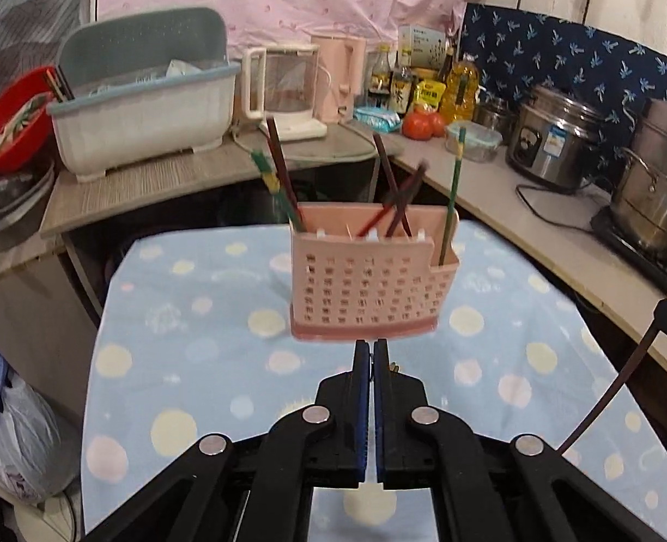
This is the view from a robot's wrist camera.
How far is the grey dish bin seen at (142,115) from where the picture was taken? About 50.5 cm
Quick one: the rice cooker seen at (556,148) or the dotted blue tablecloth seen at (180,344), which is farther out from the camera? The rice cooker
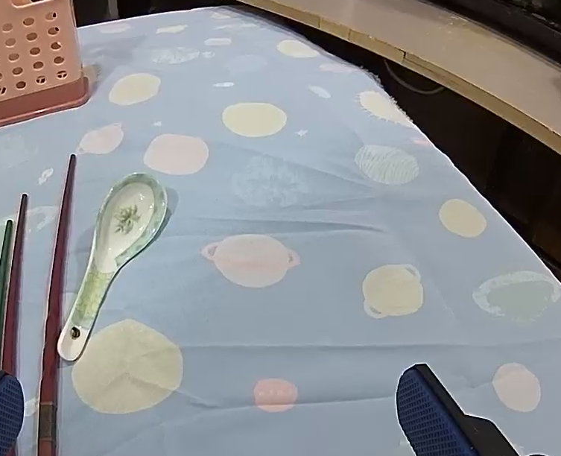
How far is pixel (255,282) from where the picture was taken? About 25.0 cm
Quick one: the curved wooden counter seen at (469,42) or the white ceramic spoon seen at (120,244), which is farther out from the camera? The curved wooden counter
